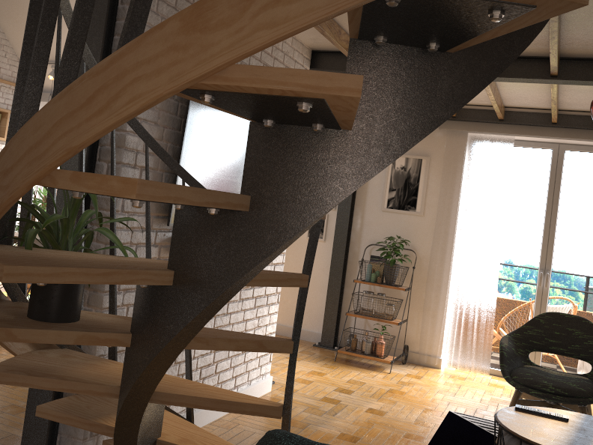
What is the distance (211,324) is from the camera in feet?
12.8

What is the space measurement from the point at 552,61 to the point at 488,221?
248 centimetres

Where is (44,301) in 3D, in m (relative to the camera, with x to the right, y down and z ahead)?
(-0.76, 0.24, 2.00)

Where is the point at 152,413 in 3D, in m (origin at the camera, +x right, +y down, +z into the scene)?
(-0.51, 0.67, 2.38)

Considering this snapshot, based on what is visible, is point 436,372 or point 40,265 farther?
point 436,372

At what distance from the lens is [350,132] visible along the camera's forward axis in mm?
1617

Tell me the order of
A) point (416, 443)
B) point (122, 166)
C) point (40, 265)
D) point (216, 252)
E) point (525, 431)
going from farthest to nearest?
point (416, 443)
point (122, 166)
point (525, 431)
point (216, 252)
point (40, 265)

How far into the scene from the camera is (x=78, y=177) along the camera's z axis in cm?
132

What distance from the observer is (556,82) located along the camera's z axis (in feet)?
14.1

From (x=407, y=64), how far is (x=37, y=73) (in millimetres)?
917

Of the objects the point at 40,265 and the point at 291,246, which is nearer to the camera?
the point at 40,265

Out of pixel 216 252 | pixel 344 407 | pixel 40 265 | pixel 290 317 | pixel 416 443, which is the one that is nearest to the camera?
pixel 40 265

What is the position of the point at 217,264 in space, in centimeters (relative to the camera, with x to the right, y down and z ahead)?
(-20, 11, 171)

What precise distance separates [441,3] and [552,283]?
18.1 ft

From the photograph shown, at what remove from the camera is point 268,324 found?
471cm

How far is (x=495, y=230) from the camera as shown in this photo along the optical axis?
6249mm

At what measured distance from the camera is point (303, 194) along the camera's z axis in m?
1.63

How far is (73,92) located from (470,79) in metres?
0.96

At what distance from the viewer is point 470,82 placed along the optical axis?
1.67 metres

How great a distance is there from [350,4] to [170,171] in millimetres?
2256

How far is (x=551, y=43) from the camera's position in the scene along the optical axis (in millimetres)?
3554

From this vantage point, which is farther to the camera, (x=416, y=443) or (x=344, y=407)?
(x=344, y=407)

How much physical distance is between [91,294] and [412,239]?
13.6 ft
